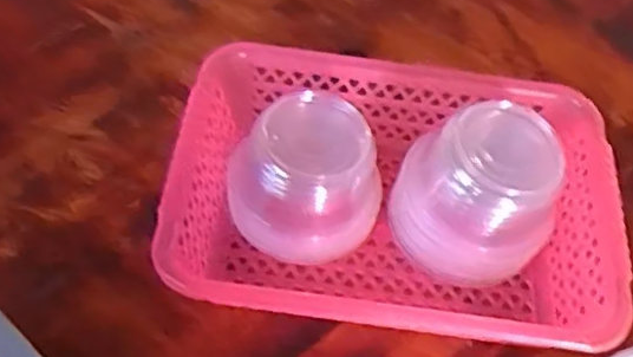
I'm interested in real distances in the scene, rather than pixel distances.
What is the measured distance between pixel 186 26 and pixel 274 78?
0.158 m

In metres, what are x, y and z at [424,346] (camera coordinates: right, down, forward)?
(0.076, 0.119, 0.505)

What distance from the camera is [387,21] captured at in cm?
68.8

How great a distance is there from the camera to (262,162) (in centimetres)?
51.9

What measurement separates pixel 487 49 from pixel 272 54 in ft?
0.783

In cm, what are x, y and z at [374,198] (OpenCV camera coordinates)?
(4.4, 1.5, 53.3)

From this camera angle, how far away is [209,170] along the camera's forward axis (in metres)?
0.532

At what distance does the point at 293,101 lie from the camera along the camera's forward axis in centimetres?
52.2

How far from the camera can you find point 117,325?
1.616ft

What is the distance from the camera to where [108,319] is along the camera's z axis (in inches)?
19.50

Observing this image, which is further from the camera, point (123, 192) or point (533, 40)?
point (533, 40)

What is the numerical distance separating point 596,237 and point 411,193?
13.4cm

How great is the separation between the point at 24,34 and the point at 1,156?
0.143 metres

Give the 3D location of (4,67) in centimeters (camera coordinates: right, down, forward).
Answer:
(-27.7, -9.8, 62.8)

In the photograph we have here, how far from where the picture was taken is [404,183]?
55.3cm

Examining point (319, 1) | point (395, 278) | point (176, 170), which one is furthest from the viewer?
point (319, 1)

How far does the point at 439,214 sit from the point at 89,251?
0.262 metres

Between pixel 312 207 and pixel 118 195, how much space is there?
16.5 centimetres

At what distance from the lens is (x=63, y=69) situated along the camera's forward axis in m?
0.637

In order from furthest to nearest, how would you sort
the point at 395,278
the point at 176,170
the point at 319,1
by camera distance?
the point at 319,1 > the point at 395,278 > the point at 176,170

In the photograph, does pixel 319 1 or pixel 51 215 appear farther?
pixel 319 1

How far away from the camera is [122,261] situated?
52.1 centimetres

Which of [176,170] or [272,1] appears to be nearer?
[176,170]
